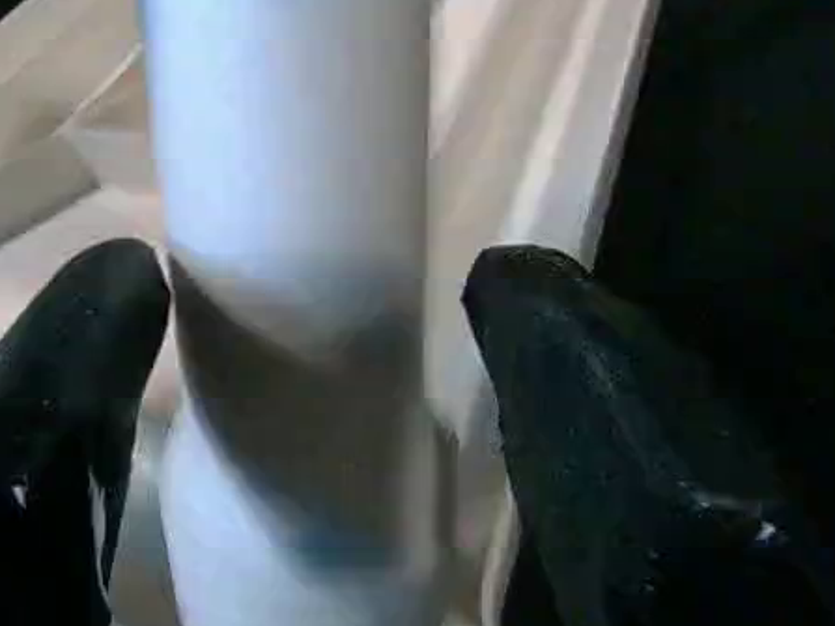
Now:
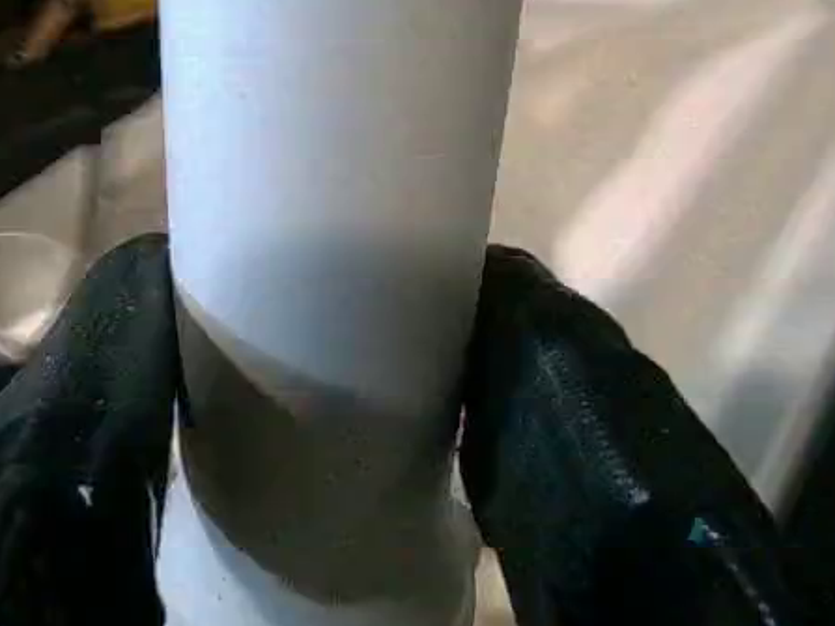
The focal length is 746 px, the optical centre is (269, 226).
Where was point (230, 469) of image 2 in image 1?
on the gripper
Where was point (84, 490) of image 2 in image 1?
on the gripper
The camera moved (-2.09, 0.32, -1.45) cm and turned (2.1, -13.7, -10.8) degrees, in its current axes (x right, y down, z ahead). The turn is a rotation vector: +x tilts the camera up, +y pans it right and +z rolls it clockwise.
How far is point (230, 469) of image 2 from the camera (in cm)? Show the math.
Same point in image 1: it moves with the camera, so can't triangulate
Estimated depth ≈ 9.1 cm
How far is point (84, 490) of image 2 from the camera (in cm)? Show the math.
Same point in image 1: it moves with the camera, so can't triangulate
Estimated depth ≈ 6.3 cm
